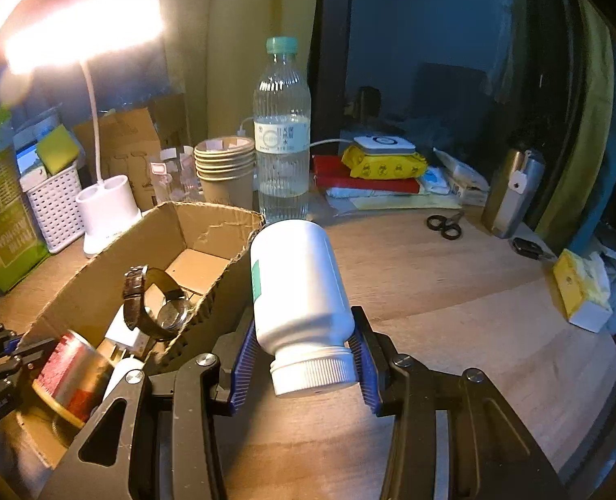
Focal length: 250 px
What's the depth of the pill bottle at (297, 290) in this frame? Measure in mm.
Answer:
Somewhere near 95 millimetres.
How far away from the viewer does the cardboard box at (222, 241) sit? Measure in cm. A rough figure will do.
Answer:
Depth: 25 centimetres.
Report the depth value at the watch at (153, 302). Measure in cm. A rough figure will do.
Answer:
The watch at (153, 302) sits about 21 centimetres away.
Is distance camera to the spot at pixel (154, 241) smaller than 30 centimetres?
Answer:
yes
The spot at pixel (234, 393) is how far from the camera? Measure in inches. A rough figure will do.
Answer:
Its depth is about 3 inches.
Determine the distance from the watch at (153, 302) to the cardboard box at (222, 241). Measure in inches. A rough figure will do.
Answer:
~4 inches
